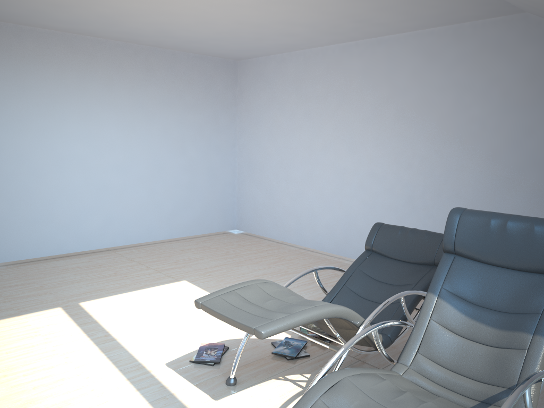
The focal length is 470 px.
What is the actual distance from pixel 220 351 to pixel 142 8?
3491 mm

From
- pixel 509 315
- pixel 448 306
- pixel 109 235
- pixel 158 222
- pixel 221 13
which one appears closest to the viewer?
pixel 509 315

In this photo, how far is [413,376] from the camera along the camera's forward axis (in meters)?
2.52

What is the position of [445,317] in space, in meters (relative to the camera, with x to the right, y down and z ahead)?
(0.98, 0.64, 2.64)

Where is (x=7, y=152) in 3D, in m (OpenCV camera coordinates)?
(-3.23, -0.63, 5.76)

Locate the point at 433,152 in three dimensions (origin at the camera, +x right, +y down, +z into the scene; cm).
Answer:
(188, -60, 547)

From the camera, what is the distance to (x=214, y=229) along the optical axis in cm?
802

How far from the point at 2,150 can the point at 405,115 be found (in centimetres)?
491

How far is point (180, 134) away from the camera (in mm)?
7366

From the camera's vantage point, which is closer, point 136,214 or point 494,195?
point 494,195

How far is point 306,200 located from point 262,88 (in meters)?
1.99

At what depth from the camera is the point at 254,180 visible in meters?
7.88

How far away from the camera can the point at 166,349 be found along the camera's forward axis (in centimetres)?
367

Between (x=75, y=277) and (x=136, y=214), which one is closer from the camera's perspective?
(x=75, y=277)

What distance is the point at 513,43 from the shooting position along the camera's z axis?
4750mm

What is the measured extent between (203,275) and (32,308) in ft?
6.12

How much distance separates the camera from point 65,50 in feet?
19.9

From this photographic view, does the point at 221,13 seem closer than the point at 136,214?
Yes

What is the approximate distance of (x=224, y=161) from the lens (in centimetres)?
800

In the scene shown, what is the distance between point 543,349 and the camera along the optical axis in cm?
225

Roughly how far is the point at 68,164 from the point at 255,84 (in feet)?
10.4

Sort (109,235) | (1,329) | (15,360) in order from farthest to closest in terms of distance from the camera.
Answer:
(109,235) → (1,329) → (15,360)

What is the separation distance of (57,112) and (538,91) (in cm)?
558
